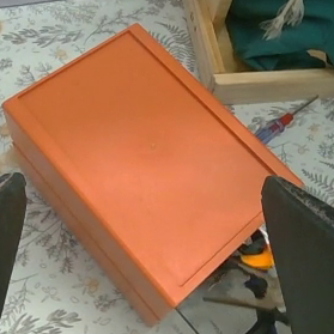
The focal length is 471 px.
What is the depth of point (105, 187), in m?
0.40
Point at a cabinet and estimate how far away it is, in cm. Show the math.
Position in the image: (139, 161)
Opposite edges: (56, 71), (228, 257)
Apparent span = √((228 − 56)² + (257 − 71)²) = 253 px
True span ≈ 23.0 cm
Distance = focal length × true span ÷ apparent span = 471 × 23.0 ÷ 253 = 42.8 cm
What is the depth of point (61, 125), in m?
0.42
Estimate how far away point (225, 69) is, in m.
0.65
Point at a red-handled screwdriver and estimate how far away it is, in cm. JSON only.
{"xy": [277, 122], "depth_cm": 60.7}
